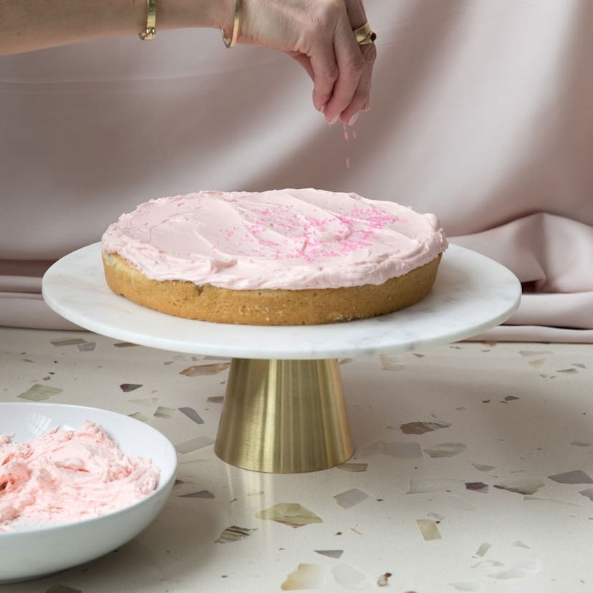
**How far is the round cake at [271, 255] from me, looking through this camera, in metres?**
0.965 m.

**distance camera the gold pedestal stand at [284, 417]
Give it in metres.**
1.003 m.

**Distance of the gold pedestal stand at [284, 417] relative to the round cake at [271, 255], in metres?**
0.110 m.

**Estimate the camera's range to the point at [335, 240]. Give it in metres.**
0.995 m.

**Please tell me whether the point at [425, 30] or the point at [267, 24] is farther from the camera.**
The point at [425, 30].

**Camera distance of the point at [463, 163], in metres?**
1.393 m.

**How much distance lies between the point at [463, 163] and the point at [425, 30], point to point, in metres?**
0.124 m.

